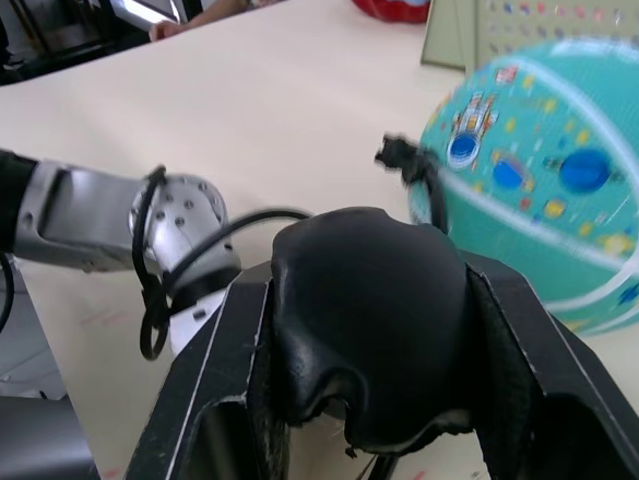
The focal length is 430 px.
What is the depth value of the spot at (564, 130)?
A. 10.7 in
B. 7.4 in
B

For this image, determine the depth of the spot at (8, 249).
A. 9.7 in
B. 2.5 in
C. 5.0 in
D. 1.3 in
A

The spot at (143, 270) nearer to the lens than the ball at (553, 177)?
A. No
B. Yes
A

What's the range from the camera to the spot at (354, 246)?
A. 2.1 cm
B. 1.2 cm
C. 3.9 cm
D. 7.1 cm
D

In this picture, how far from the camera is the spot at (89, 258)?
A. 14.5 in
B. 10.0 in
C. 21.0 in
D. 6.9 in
B

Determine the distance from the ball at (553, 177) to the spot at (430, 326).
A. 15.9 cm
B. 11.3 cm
A

